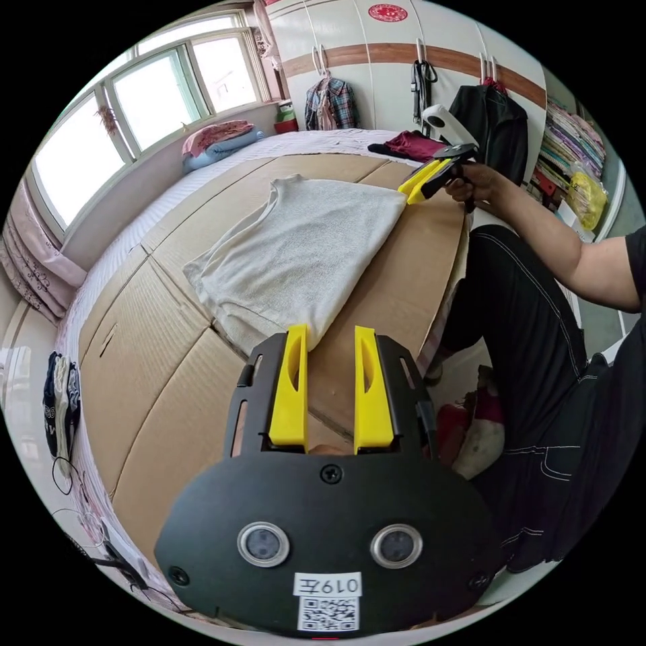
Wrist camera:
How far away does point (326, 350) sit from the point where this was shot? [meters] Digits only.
0.224

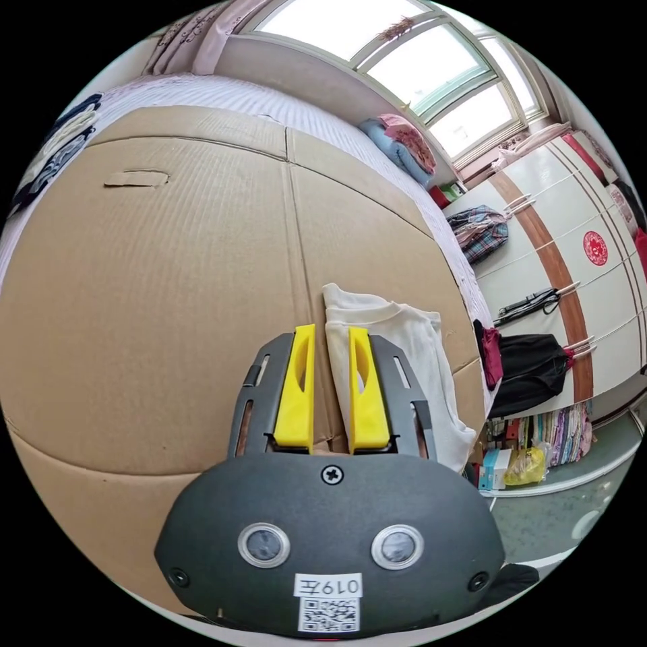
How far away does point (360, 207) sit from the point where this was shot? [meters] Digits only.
0.473

